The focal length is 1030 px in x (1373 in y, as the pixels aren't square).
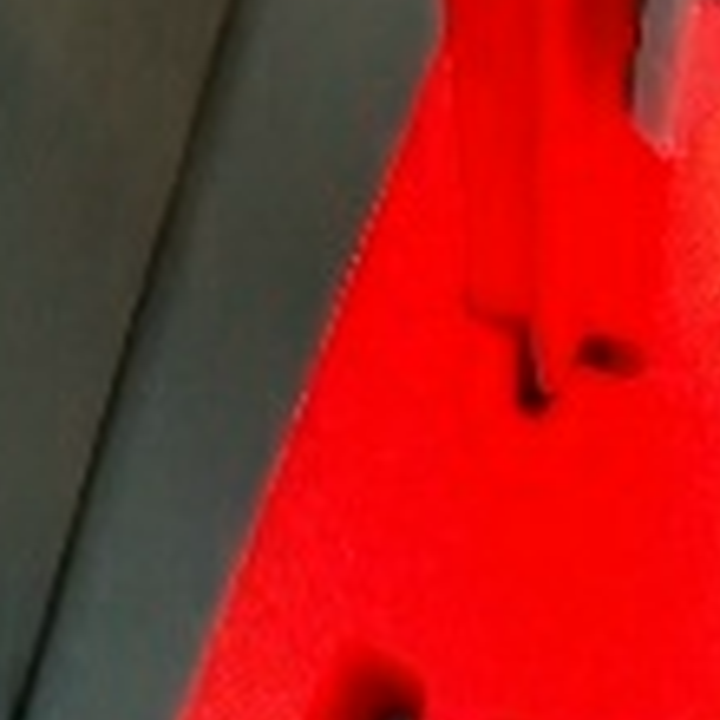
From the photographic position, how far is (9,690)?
0.797 feet

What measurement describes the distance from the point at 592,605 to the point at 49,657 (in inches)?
5.14

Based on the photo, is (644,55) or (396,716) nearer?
(644,55)

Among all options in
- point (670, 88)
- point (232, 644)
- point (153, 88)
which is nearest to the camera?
point (670, 88)

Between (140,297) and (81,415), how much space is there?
28 millimetres

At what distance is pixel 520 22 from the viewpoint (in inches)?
4.99

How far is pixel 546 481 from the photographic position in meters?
0.19

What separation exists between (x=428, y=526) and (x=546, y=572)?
0.89 inches

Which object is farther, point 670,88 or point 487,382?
point 487,382

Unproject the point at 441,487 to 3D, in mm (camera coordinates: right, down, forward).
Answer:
(16, 18, 195)

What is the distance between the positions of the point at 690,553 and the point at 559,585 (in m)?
0.02

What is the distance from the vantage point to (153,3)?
11.04 inches

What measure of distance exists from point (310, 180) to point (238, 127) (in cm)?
2.5

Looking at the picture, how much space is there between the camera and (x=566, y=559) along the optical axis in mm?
187

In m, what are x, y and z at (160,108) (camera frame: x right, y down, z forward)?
(-0.053, -0.051, 0.279)

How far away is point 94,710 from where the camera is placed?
0.24 metres

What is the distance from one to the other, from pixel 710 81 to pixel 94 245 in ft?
0.59

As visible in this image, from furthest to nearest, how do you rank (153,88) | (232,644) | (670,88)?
(153,88)
(232,644)
(670,88)

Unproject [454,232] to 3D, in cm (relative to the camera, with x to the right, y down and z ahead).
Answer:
(2.0, -2.0, 21.2)

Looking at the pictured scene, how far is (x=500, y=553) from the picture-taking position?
189 mm

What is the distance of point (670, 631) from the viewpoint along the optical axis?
0.589ft

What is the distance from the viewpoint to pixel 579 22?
0.12 m

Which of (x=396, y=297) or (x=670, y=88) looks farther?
(x=396, y=297)
